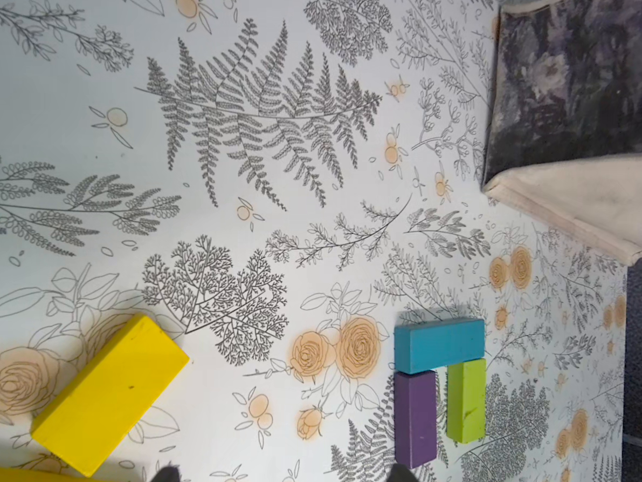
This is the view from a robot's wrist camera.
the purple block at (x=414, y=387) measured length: 0.061 m
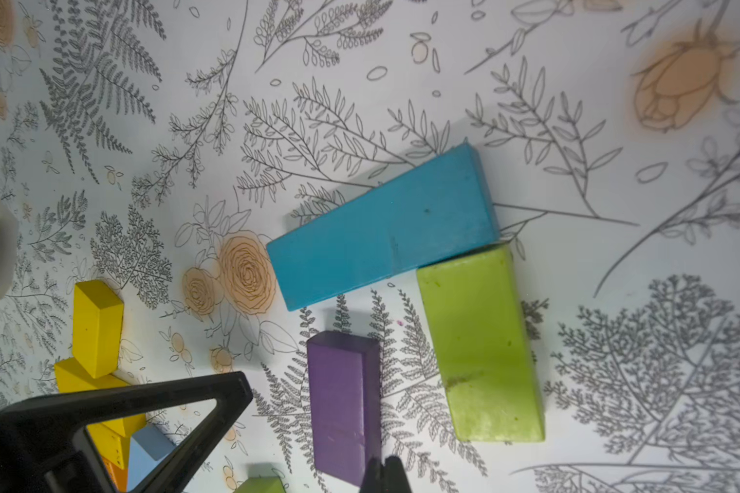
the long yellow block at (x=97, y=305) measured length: 0.066 m
